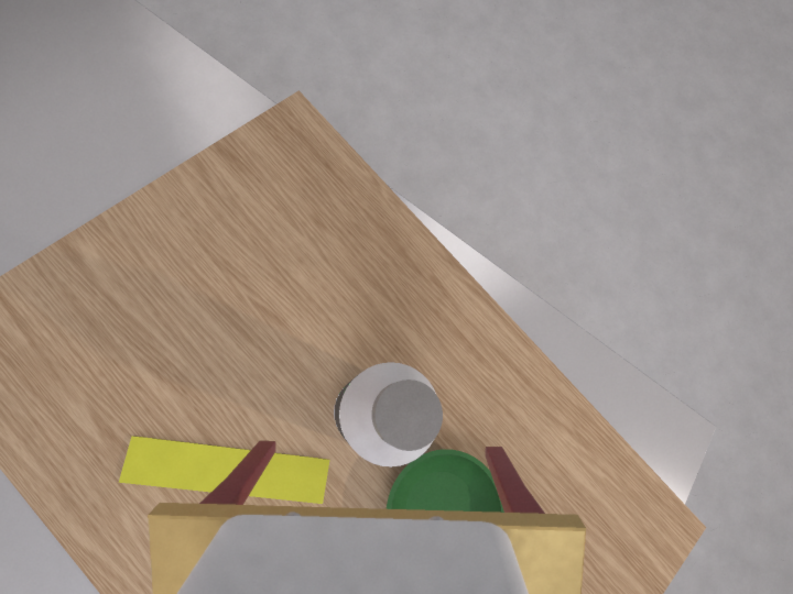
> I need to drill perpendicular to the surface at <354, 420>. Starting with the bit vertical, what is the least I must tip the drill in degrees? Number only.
66
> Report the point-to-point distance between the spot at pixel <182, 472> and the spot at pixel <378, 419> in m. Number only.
0.20
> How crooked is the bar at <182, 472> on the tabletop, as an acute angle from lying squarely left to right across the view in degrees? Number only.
8
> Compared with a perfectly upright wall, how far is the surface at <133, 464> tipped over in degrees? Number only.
90
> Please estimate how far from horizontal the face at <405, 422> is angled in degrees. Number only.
0
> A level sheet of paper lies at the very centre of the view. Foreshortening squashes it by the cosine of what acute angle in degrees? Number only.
17
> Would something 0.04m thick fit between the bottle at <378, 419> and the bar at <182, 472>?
nope
